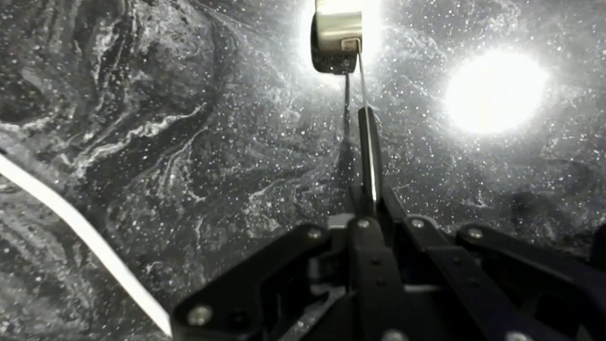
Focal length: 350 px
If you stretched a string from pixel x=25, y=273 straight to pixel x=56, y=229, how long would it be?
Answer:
3.7 cm
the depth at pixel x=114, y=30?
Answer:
22.4 cm
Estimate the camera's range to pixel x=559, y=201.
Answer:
23.1 cm
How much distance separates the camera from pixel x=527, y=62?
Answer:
22.3 cm
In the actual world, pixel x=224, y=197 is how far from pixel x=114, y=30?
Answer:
12.8 cm
